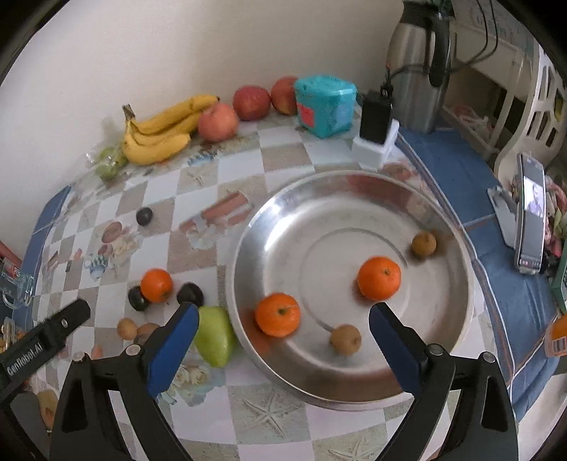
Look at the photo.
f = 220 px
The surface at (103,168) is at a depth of 0.318 metres.
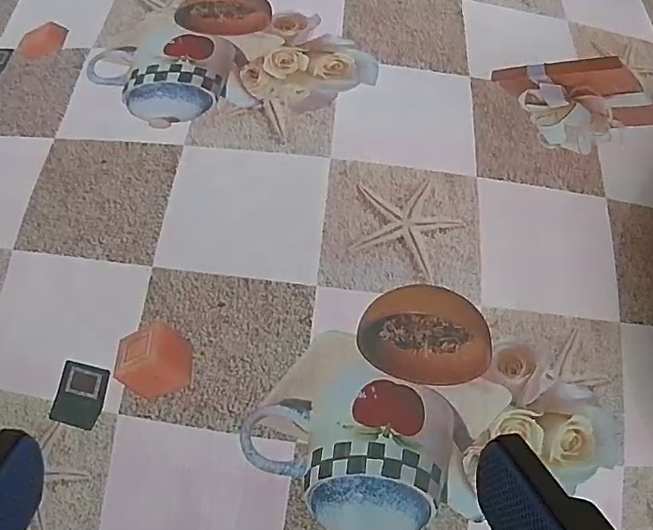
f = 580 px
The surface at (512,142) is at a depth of 0.259 metres.
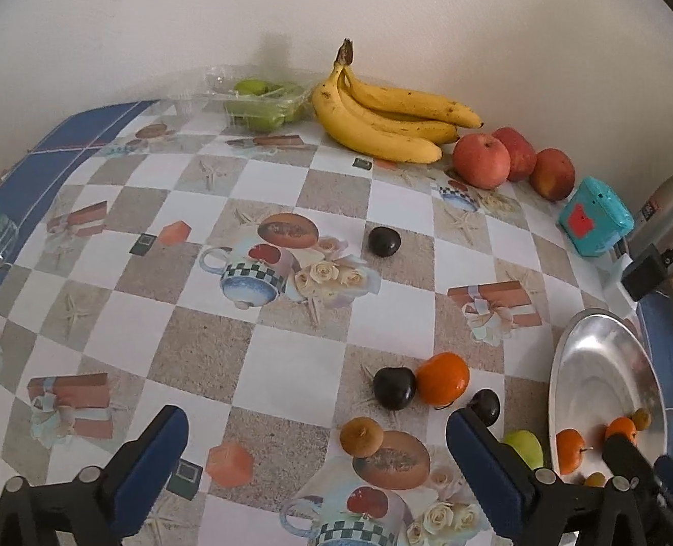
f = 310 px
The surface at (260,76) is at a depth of 0.402 metres.
